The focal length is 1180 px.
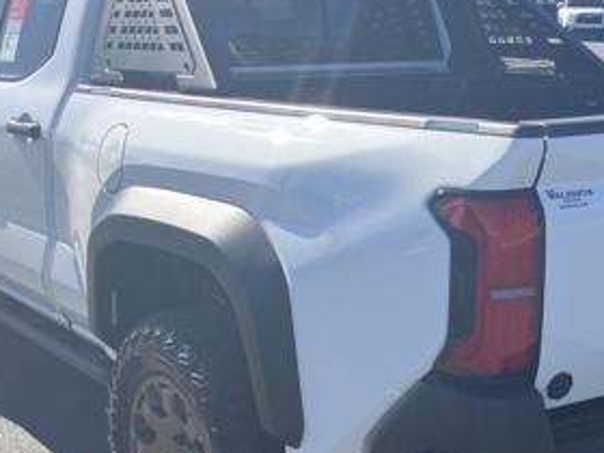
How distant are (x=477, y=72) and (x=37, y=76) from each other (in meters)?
1.74

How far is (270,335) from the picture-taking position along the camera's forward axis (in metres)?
2.84

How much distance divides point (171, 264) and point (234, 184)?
591mm

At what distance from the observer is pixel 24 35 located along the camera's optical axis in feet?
15.0

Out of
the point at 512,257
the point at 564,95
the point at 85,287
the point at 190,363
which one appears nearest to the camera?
the point at 512,257

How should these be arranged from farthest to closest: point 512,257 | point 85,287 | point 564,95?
point 564,95
point 85,287
point 512,257

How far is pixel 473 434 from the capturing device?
97.1 inches

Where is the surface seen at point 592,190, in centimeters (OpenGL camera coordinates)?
(63, 8, -253)

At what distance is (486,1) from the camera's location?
16.5ft

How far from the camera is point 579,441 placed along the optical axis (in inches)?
101

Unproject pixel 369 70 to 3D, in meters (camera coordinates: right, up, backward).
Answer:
(0.26, 0.60, -4.59)

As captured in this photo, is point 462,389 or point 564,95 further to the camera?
point 564,95

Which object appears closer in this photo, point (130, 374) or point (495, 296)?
point (495, 296)

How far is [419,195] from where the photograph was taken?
8.35 ft

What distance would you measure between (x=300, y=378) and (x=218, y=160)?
663 millimetres

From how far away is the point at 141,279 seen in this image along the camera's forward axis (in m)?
3.66

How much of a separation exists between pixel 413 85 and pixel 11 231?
1635 mm

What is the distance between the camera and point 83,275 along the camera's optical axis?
12.8ft

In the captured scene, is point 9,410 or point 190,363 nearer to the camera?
point 190,363

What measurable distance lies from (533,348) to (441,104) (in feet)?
7.41

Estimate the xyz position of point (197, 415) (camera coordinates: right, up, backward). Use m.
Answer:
(-0.28, -0.50, -3.15)

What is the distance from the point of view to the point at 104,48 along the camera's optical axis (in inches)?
163

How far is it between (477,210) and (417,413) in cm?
47
